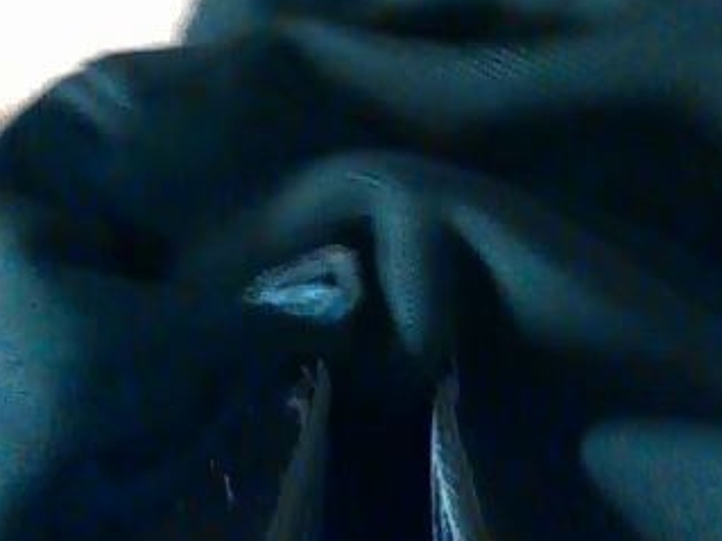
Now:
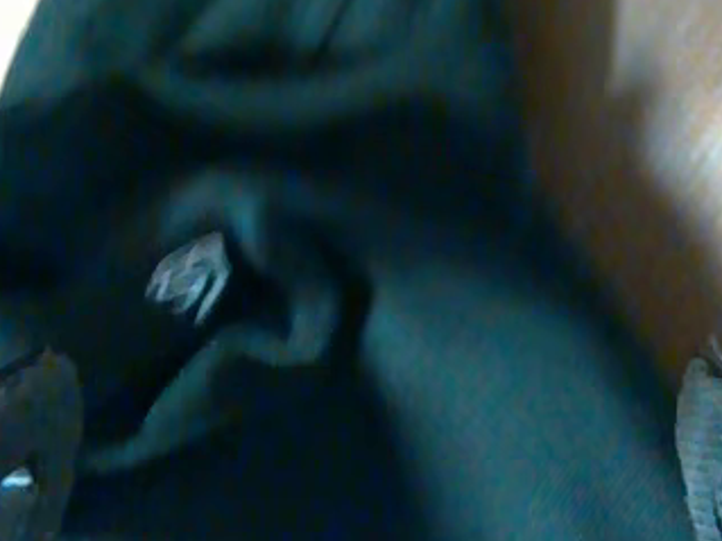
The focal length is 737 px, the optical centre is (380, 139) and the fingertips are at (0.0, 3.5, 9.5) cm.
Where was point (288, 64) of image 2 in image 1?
[497, 30]
